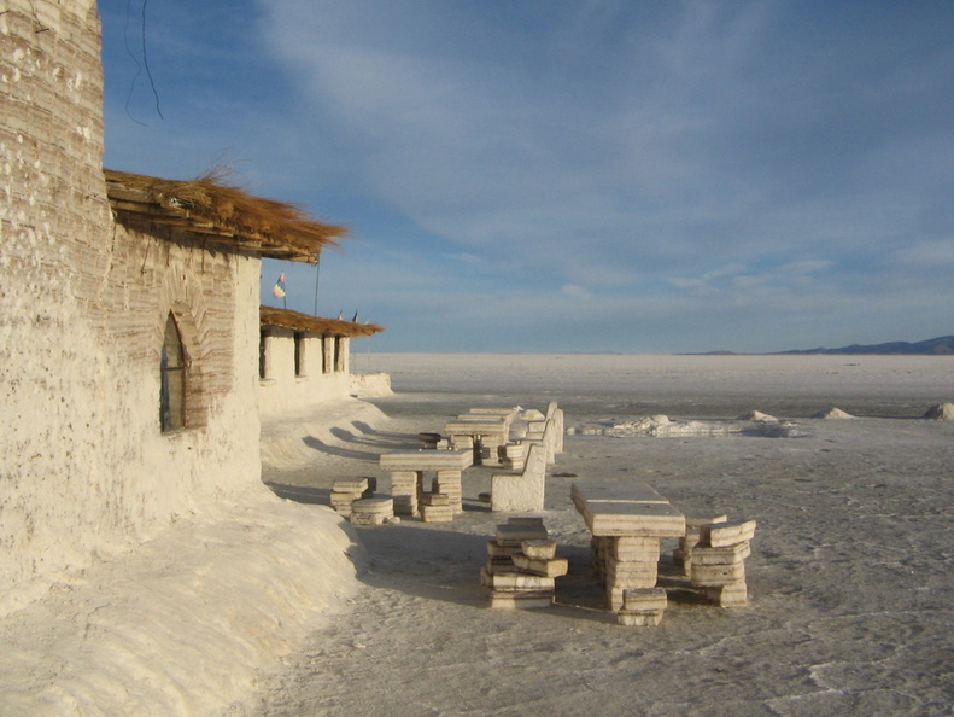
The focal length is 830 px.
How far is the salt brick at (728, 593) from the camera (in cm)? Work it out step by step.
Edges: (704, 596), (747, 590)
True size ≈ 38.3 cm
Size in pixels = √((747 - 704)² + (596 - 590)²) = 43 px
Depth = focal length × true size / size in pixels = 830 × 38.3 / 43 = 739.3 cm
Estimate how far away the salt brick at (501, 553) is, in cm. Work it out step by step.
Edges: (486, 550), (520, 550)
True size ≈ 32.3 cm
Size in pixels = 520 - 486 = 34 px
Depth = focal length × true size / size in pixels = 830 × 32.3 / 34 = 788.5 cm
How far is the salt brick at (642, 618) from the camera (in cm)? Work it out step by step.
Edges: (616, 618), (662, 618)
True size ≈ 38.0 cm
Size in pixels = 662 - 616 = 46 px
Depth = focal length × true size / size in pixels = 830 × 38.0 / 46 = 685.7 cm
